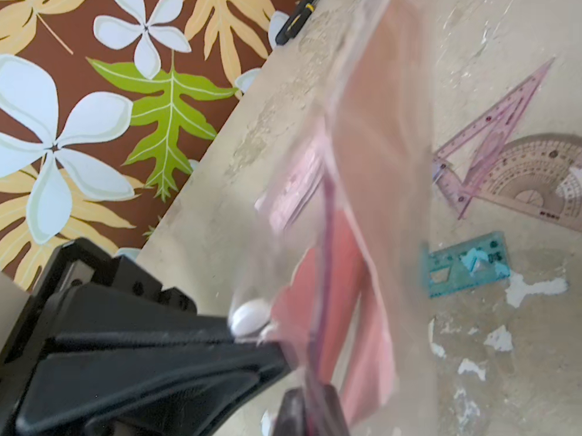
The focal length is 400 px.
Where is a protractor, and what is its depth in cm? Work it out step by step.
Position in the image: (552, 189)
Edge pixels: (544, 219), (572, 135)
Apparent span = √((572 - 544)² + (219 - 135)²) = 89 px
Actual span ≈ 5.7 cm
Distance = focal length × actual span / apparent span = 400 × 5.7 / 89 = 25.6 cm
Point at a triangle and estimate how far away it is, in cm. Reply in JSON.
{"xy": [494, 127], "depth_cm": 29.7}
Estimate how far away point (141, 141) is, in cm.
69.2
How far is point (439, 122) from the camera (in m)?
0.341
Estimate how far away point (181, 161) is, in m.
0.736
